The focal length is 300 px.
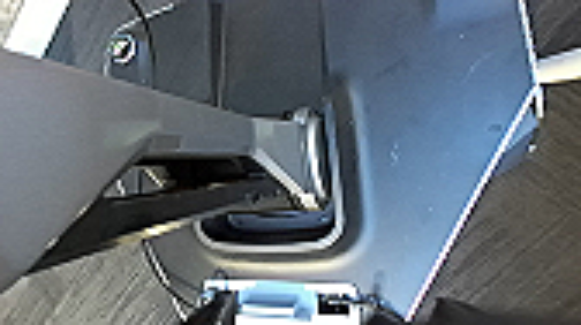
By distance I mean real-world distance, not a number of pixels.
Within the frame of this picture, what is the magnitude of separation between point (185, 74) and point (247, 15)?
0.140 m

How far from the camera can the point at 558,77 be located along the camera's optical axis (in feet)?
1.581

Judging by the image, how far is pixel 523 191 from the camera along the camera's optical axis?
55.8cm

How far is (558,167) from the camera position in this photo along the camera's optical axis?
54.1cm

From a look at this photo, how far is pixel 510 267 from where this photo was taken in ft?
1.901

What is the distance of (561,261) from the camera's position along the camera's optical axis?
0.552 meters

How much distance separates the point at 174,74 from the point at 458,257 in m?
0.643

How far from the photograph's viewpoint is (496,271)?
58.7 cm

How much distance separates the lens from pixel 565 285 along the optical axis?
0.555 m

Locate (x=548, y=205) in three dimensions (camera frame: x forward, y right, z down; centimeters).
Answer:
(54.7, 48.6, 7.4)

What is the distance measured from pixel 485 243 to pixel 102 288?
41.35 inches

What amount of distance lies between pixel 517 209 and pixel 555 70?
9.78 inches

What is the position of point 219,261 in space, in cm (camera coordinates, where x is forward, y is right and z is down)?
(43.5, -9.0, 13.8)

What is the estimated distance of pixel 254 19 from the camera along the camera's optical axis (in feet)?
1.585

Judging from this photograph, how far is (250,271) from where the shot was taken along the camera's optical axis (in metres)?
0.418

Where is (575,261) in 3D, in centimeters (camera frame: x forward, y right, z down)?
(54.6, 53.6, 17.5)

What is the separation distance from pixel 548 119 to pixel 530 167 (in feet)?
0.305

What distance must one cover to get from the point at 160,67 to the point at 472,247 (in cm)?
67.9
